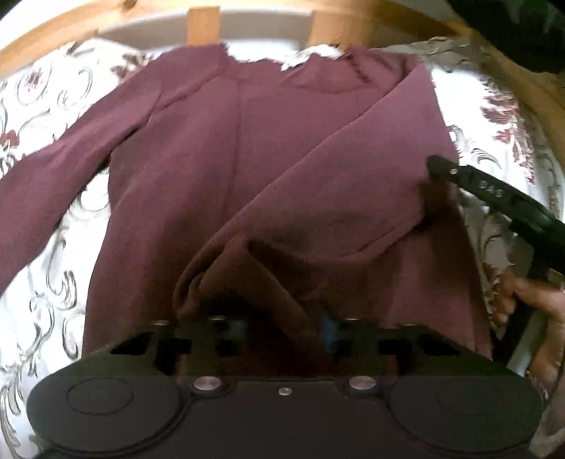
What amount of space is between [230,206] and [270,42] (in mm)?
333

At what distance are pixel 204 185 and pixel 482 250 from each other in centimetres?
28.3

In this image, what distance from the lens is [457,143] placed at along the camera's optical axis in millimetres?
265

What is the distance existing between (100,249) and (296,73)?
0.30 meters

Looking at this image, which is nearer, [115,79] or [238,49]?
[115,79]

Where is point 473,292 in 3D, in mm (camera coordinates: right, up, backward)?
(168, -43, -189)

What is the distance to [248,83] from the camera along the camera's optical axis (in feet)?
0.86

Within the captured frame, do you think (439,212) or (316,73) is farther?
(316,73)

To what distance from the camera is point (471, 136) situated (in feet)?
0.84

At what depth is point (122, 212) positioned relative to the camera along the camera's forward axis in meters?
0.19

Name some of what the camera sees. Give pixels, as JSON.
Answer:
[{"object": "white floral bedspread", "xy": [46, 289]}]

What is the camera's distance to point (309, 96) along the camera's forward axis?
26.2cm

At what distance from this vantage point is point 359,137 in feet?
0.66

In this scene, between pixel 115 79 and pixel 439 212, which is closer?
pixel 439 212

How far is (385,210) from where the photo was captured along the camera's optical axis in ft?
0.64

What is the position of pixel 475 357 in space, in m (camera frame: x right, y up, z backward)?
(0.059, -0.035, -0.061)

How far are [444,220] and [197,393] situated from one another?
0.791 feet

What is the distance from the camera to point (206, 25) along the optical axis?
27.4 cm
